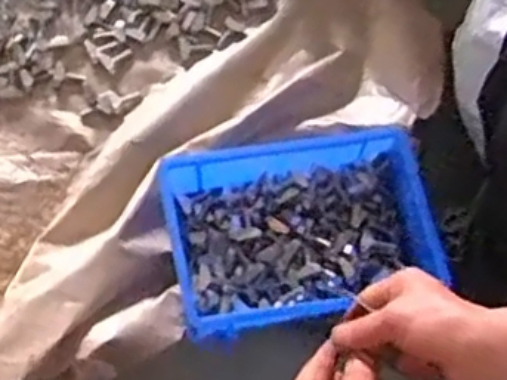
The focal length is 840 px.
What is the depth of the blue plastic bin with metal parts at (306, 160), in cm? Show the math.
Opposite edges: (171, 252), (428, 203)
Actual span ≈ 25.7 cm
Span in the image = √((428 - 171)² + (252 - 203)²) = 262 px
Distance = focal length · actual span / span in the image = 840 · 25.7 / 262 = 82.4 cm
